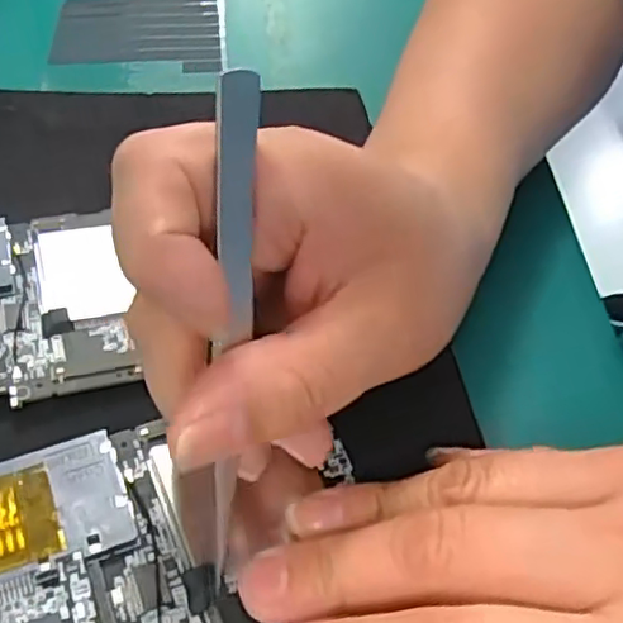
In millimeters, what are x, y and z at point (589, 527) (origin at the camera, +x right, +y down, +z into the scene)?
(53, 41, 162)

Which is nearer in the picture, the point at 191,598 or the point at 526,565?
the point at 526,565

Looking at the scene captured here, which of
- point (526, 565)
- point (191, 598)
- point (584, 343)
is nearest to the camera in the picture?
point (526, 565)

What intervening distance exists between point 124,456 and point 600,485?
0.119 m

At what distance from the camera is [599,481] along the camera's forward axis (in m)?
0.175

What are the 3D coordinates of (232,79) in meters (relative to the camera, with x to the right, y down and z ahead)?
(-0.016, -0.047, 0.145)

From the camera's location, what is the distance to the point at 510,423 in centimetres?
25.6

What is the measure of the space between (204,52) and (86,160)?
11.4cm

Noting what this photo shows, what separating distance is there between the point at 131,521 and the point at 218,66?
247 millimetres

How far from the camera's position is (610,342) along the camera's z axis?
0.266m

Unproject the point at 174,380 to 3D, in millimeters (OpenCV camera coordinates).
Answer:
(-32, 15, 171)

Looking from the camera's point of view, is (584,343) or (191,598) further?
(584,343)

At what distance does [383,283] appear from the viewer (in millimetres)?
179

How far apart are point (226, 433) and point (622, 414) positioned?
0.151 metres

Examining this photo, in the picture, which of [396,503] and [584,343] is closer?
[396,503]

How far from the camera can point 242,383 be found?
15.9 cm

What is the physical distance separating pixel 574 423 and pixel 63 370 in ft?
0.526

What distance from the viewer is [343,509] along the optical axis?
0.650ft

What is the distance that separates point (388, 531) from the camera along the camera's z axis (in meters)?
0.178

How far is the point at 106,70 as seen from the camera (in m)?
0.360

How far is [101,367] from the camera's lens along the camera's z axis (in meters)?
0.227

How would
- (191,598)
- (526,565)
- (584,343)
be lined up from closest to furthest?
1. (526,565)
2. (191,598)
3. (584,343)

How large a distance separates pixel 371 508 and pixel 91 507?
0.071 m
